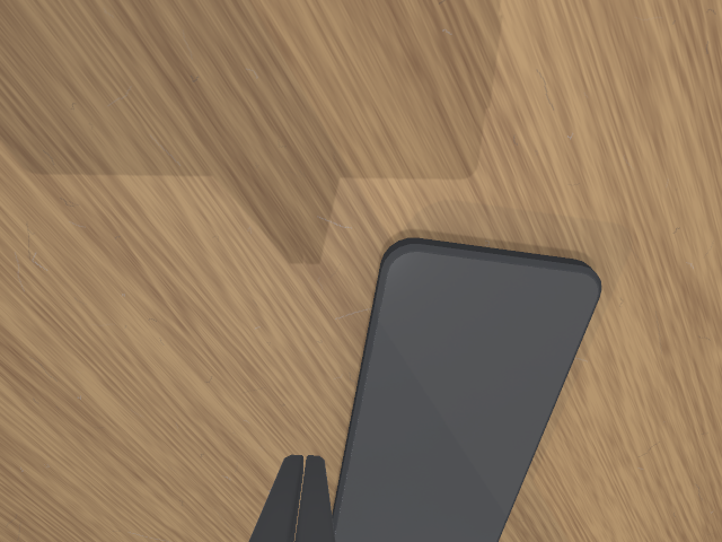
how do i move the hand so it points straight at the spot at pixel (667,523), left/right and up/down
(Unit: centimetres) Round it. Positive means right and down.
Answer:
15, 11
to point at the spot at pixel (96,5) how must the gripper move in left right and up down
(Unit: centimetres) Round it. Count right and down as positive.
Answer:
-6, -10
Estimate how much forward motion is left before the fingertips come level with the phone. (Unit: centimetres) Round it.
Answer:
6
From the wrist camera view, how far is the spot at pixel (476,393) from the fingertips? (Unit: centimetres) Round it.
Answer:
9
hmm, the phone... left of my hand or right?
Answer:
right
